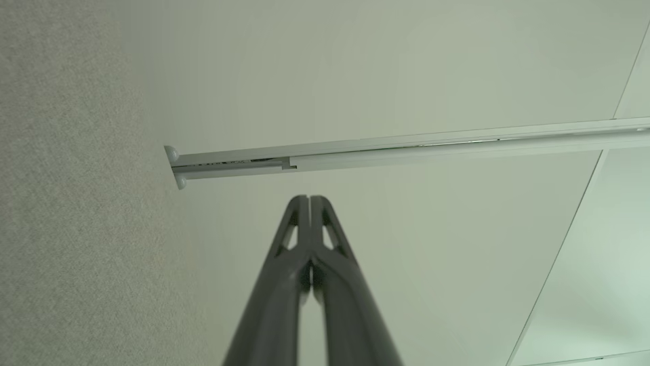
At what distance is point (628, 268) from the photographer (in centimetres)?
101.5

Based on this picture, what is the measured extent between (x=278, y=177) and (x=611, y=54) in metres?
0.760

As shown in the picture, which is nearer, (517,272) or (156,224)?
(156,224)

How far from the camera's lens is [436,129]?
2.529 ft

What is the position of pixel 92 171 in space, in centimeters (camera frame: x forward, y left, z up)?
(23.7, 17.0, 0.9)

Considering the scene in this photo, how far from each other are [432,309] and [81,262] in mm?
1054

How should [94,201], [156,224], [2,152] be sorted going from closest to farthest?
1. [2,152]
2. [94,201]
3. [156,224]

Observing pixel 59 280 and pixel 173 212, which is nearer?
pixel 59 280

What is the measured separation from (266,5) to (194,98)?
24.2cm

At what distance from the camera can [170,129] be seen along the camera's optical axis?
732 mm

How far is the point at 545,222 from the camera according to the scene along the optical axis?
90.9 centimetres

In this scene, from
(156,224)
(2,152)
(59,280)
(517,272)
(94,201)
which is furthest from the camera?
(517,272)

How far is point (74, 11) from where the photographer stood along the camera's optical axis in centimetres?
23.9

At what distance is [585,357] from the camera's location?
1.257m

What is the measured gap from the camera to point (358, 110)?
2.415 feet

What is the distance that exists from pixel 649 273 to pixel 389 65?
109.7 cm

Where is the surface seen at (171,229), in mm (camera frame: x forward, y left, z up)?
(377, 174, -53)

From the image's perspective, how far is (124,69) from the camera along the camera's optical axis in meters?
0.311

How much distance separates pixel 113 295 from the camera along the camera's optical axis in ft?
0.800

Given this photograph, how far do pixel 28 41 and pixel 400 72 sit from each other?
0.630 m

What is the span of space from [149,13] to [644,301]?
1664 mm

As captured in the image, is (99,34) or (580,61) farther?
(580,61)

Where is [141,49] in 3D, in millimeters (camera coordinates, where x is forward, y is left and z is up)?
(639, 360, 265)
